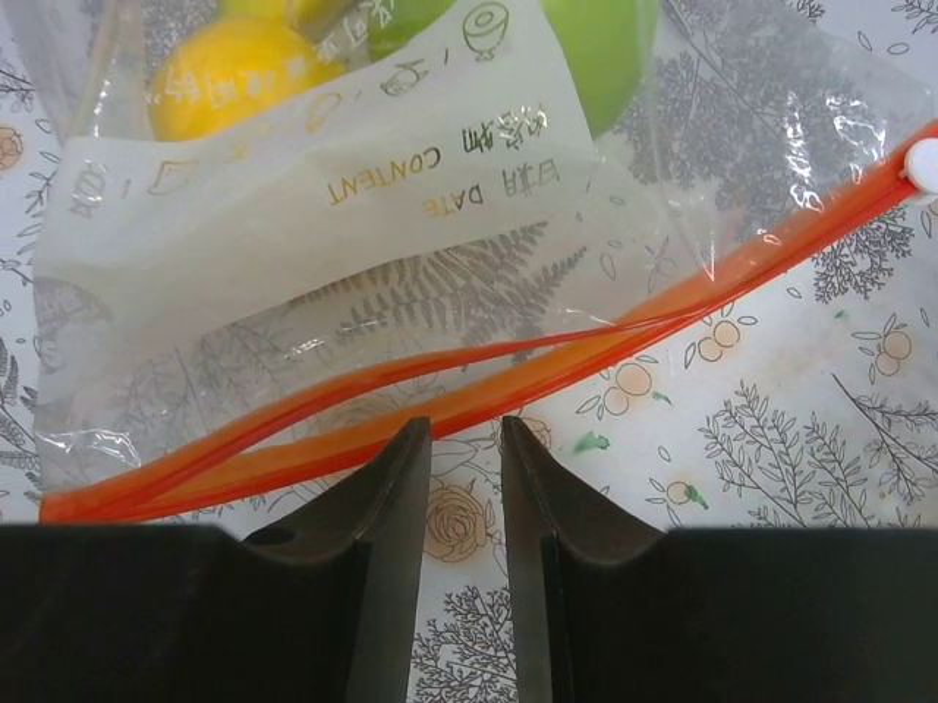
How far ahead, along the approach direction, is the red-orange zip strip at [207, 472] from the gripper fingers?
About 1.6 centimetres.
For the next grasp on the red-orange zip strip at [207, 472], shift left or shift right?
Left.
